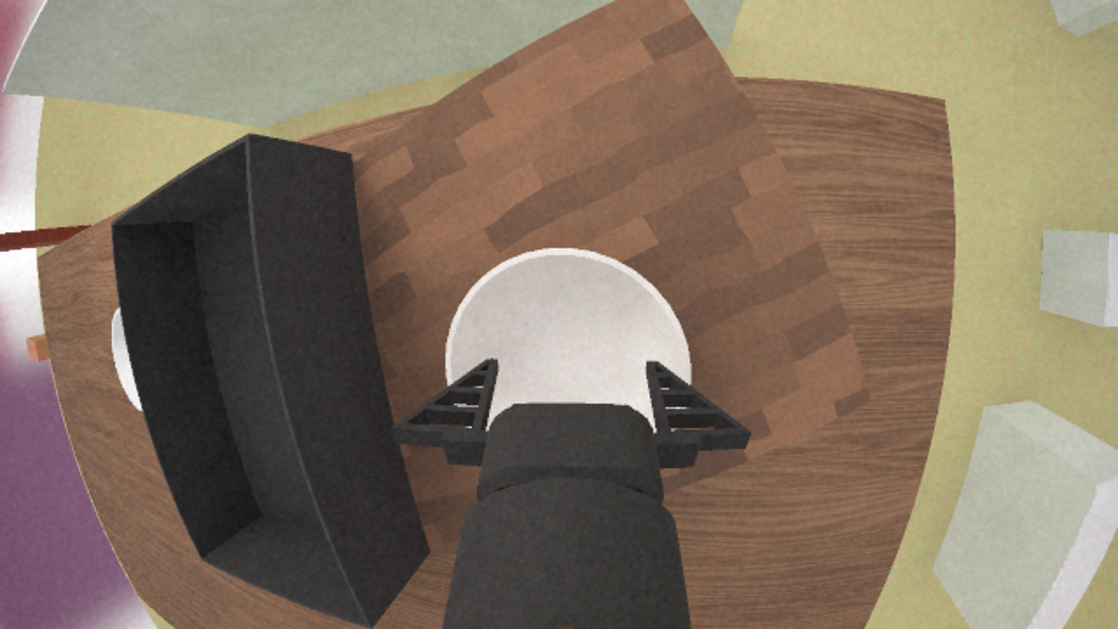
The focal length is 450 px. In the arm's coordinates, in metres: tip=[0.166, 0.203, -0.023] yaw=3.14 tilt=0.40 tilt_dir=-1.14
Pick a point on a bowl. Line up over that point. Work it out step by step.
Bowl: pixel (566, 332)
Spot straight below the gripper: (584, 346)
Gap right in the picture ≈ -0.009 m
Gap up in the picture ≈ 0.006 m
Picture right, in the arm's axes = (cos(yaw), sin(yaw)) = (cos(3.14), sin(3.14)) = (-1.000, 0.002)
Picture up, in the arm's axes = (-sin(yaw), cos(yaw)) = (-0.002, -1.000)
Move = gap right × picture right + gap up × picture up = -0.009 × (-1.000, 0.002) + 0.006 × (-0.002, -1.000) = (0.009, -0.006) m
Target = tip + move = (0.166, 0.203) + (0.009, -0.006) = (0.175, 0.197) m
Length of the move = √(0.009² + (-0.006)²) = 0.011 m
Lined up to begin with (within 0.02 m)? 0.011 < 0.02, so yes
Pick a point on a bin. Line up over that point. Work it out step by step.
Bin: pixel (233, 385)
Spot straight below the gripper: (584, 346)
Gap right in the picture ≈ -0.290 m
Gap up in the picture ≈ -0.054 m
Picture right, in the arm's axes = (cos(yaw), sin(yaw)) = (cos(3.14), sin(3.14)) = (-1.000, 0.002)
Picture up, in the arm's axes = (-sin(yaw), cos(yaw)) = (-0.002, -1.000)
Move = gap right × picture right + gap up × picture up = -0.290 × (-1.000, 0.002) + (-0.054) × (-0.002, -1.000) = (0.290, 0.053) m
Target = tip + move = (0.166, 0.203) + (0.290, 0.053) = (0.456, 0.256) m
Length of the move = √(0.290² + 0.053²) = 0.295 m
Lined up to begin with (within 0.02 m)? 0.295 ≥ 0.02, so no
